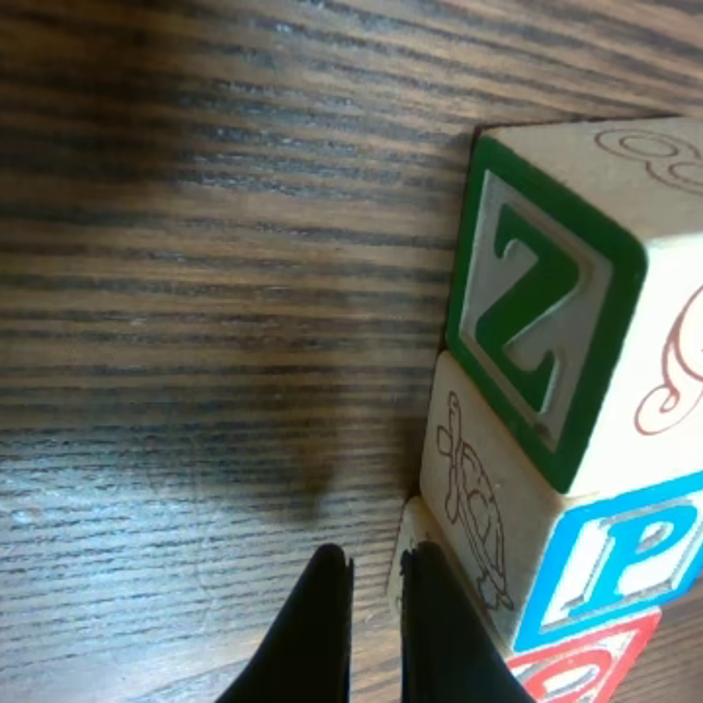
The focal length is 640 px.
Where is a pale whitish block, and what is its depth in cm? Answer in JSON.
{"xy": [571, 559], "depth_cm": 7.3}
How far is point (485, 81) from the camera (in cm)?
6.8
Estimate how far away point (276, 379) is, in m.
0.082
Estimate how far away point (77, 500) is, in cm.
8.2
